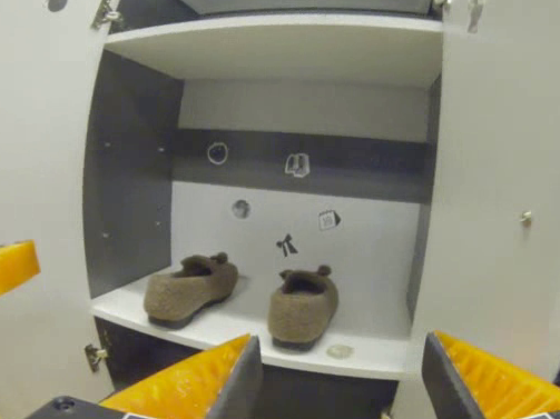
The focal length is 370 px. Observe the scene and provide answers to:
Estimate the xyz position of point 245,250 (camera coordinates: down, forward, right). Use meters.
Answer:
(0.092, 0.702, -0.070)

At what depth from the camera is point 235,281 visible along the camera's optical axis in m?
0.61

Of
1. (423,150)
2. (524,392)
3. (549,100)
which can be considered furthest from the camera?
(423,150)

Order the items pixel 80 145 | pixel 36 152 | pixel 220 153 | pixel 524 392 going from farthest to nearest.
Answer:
1. pixel 220 153
2. pixel 80 145
3. pixel 36 152
4. pixel 524 392

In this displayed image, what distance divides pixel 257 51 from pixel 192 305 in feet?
1.38

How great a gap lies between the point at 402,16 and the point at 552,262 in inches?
26.48

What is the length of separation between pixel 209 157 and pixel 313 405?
1.848ft

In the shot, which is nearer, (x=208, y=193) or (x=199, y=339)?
(x=199, y=339)

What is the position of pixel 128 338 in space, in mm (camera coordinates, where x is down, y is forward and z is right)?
(265, 577, -288)

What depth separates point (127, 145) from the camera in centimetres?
57.1

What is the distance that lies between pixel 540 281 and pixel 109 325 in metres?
0.61

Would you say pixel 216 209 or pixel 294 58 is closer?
pixel 294 58

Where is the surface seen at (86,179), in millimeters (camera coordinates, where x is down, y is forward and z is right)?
(-48, 476, -292)

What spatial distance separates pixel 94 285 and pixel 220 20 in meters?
0.48

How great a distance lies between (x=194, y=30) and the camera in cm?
40.6

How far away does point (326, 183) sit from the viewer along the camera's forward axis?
639mm

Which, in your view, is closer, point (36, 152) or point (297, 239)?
point (36, 152)

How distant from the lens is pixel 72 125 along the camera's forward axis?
1.399 ft

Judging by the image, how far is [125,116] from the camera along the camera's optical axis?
0.55 m

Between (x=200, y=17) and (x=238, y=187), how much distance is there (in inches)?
17.40

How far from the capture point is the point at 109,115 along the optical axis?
507 mm

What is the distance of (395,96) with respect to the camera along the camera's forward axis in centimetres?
58.3

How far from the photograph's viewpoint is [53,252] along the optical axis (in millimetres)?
411
